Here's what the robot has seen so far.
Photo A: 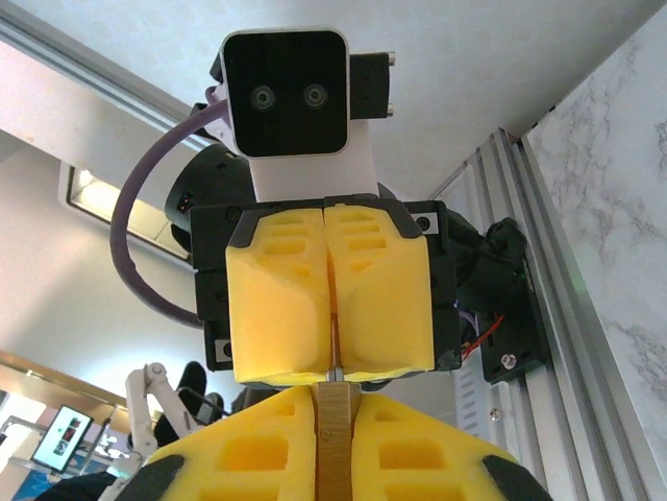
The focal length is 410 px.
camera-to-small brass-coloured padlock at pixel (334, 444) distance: 7.7 cm
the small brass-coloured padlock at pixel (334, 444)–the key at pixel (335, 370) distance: 1.4 cm
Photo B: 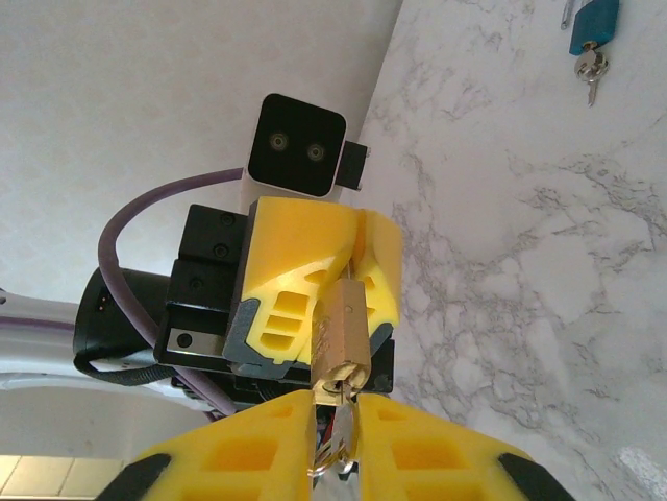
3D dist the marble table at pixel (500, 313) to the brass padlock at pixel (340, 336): 20.6 cm
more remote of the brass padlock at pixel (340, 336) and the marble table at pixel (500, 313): The marble table
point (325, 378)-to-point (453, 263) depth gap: 23.4 cm
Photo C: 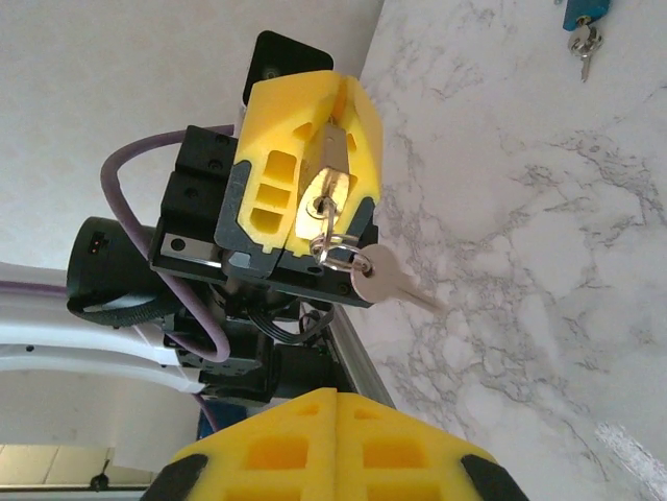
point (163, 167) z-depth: 63.8 cm
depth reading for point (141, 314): 23.0 cm
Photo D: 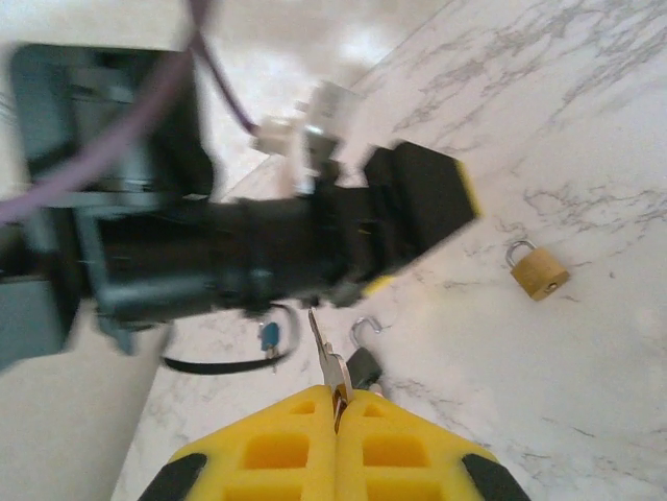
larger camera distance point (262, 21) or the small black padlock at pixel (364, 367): Point (262, 21)
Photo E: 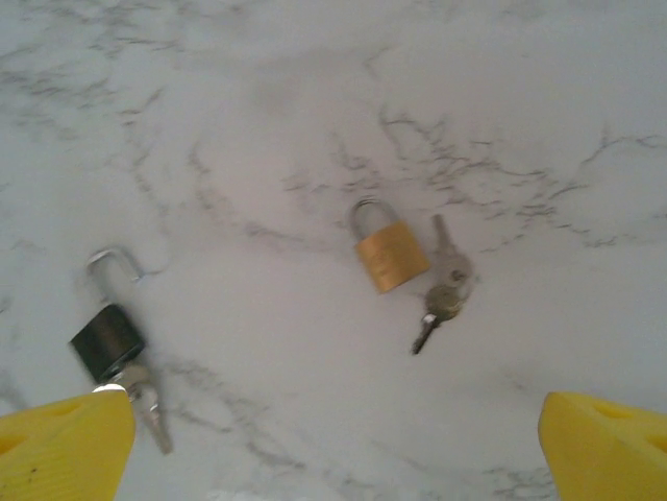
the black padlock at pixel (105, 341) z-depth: 20.6 cm
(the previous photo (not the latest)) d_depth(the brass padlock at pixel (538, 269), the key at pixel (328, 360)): 14.1 cm
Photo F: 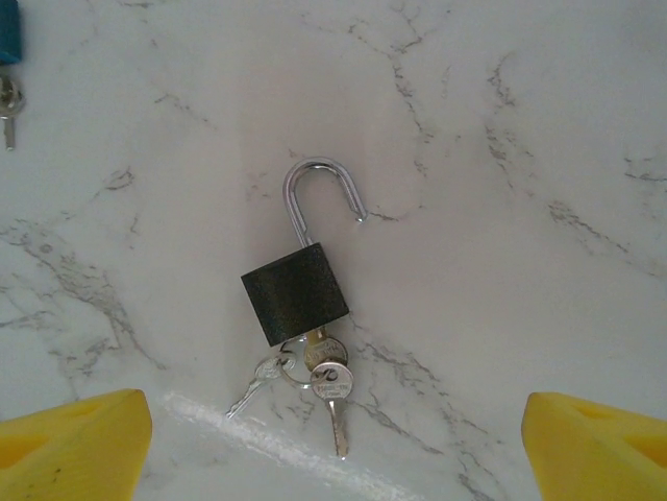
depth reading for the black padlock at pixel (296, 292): 14.5 cm
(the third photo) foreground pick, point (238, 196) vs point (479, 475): Point (479, 475)
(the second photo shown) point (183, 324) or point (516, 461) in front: Point (516, 461)
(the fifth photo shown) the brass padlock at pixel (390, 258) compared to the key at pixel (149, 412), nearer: The brass padlock
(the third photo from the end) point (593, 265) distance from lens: 22.8 cm
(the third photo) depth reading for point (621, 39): 21.6 cm
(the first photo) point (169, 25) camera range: 61.1 cm
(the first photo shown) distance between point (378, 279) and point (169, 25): 68.0 cm
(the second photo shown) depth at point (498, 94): 31.8 cm
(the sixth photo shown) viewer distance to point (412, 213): 15.1 cm
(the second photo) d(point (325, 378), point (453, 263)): 25.4 cm
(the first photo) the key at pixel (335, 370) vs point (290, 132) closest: The key at pixel (335, 370)
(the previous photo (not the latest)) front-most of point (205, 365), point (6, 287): Point (205, 365)
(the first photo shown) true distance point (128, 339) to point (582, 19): 313.5 cm
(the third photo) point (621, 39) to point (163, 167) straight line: 59.5 cm
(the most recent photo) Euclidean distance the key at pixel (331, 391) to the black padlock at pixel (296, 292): 3.9 cm
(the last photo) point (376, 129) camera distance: 15.3 cm
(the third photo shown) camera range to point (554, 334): 22.0 cm
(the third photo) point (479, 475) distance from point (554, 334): 18.9 cm
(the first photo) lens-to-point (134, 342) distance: 293.3 cm
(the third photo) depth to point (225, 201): 14.1 cm
